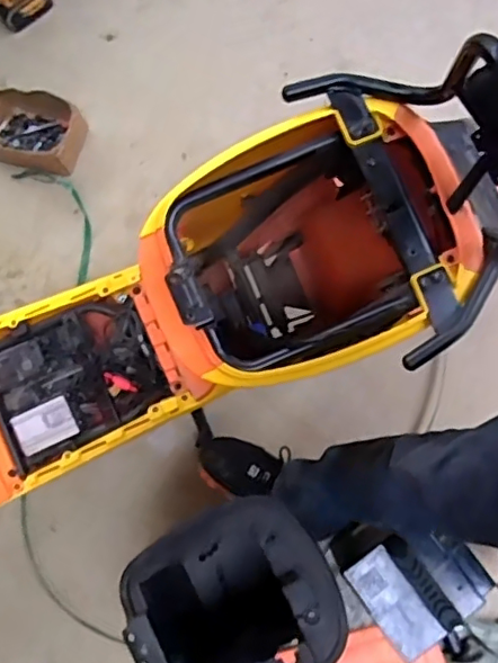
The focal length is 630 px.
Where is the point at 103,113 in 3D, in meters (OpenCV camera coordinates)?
(-0.317, -0.475, 1.372)

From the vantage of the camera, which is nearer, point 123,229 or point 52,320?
point 52,320

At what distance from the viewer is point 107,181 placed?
1.402 meters

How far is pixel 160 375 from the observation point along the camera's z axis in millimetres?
1055

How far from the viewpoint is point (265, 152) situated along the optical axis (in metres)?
0.699

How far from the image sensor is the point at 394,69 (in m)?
1.441

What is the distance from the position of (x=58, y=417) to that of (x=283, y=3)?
41.32 inches

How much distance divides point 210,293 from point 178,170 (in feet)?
1.559

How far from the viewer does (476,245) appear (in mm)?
666

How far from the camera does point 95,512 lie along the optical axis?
124.1 cm

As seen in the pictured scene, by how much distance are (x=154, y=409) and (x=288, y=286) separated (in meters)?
0.292

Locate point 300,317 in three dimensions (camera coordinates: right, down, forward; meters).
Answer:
(0.084, -0.023, 1.039)

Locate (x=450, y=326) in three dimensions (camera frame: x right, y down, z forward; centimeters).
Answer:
(21.6, -0.5, 67.9)

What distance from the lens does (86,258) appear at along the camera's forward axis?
1290 mm

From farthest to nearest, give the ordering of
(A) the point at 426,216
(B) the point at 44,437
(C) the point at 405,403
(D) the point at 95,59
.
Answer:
1. (D) the point at 95,59
2. (C) the point at 405,403
3. (B) the point at 44,437
4. (A) the point at 426,216

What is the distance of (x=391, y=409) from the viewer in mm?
1227

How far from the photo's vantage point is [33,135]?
136.8cm

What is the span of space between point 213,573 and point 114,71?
106.6 centimetres

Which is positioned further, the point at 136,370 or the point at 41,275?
the point at 41,275

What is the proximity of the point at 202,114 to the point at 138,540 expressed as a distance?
0.904 m

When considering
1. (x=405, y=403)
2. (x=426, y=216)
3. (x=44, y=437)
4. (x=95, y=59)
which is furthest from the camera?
(x=95, y=59)

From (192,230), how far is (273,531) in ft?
1.502

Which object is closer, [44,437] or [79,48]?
[44,437]
